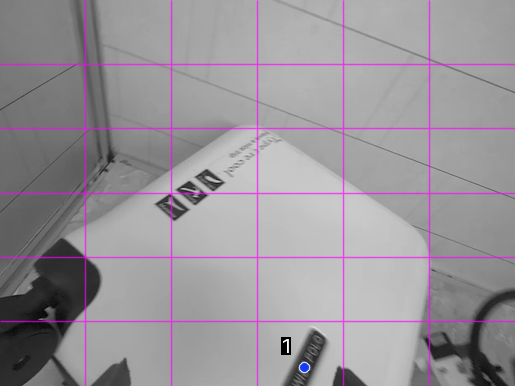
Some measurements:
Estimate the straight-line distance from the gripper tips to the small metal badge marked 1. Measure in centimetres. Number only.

14.1

